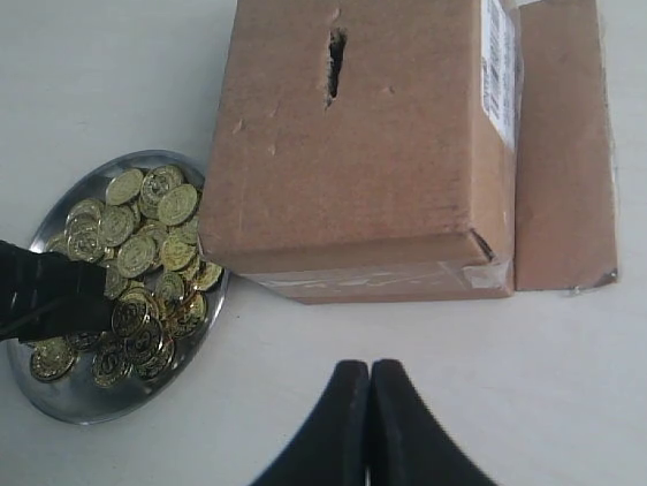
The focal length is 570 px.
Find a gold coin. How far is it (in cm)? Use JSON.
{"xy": [123, 187], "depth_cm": 44.7}
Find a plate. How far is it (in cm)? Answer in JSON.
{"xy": [73, 399], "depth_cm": 40.2}
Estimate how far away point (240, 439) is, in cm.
35.0
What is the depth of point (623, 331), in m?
0.289
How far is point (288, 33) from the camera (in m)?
0.297
